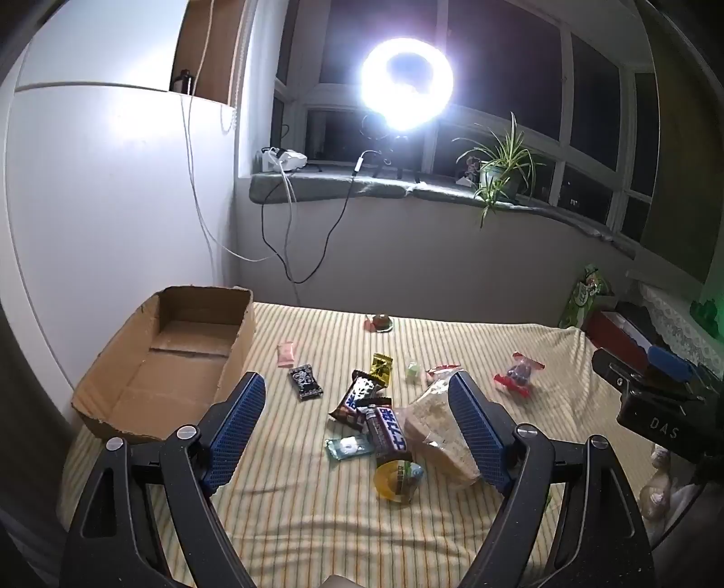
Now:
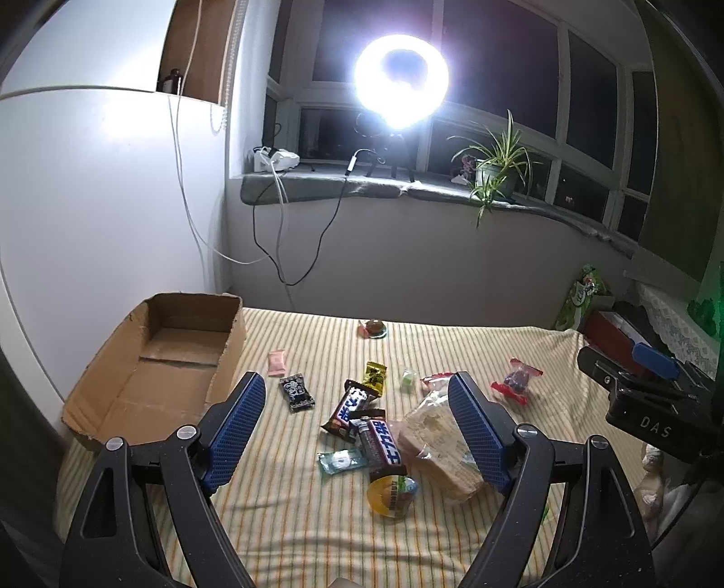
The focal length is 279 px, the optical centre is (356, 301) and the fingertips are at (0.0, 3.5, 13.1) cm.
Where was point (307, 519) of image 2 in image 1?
[314, 503]
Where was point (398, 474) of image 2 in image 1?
[404, 459]
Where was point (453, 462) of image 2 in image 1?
[457, 447]
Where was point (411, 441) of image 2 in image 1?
[417, 427]
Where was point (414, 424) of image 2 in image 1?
[419, 412]
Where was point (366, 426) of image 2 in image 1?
[373, 413]
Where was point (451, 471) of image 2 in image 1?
[456, 457]
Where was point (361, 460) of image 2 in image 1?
[368, 446]
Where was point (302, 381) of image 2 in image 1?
[310, 371]
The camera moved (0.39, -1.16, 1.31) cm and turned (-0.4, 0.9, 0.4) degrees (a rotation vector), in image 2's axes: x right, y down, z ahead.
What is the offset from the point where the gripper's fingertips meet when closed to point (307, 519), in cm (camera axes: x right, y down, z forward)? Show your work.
Match in image 1: (314, 503)
Lens distortion: too large to triangulate
Depth ≈ 18.0 cm
Right of the camera ≈ -4.2 cm
Down from the camera ≈ 18.5 cm
From the fingertips = (right, down, depth) − fingertips = (-4.2, 18.5, 18.0) − (0.0, 3.5, 13.1) = (-4.2, 15.0, 4.9) cm
Between the fingers? no
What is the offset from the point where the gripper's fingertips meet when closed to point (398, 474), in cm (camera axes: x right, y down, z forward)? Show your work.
Match in image 1: (404, 459)
Lens distortion: too large to triangulate
Depth ≈ 21.9 cm
Right of the camera ≈ 3.9 cm
Down from the camera ≈ 15.9 cm
From the fingertips = (right, down, depth) − fingertips = (3.9, 15.9, 21.9) − (0.0, 3.5, 13.1) = (3.9, 12.4, 8.8) cm
Between the fingers? no
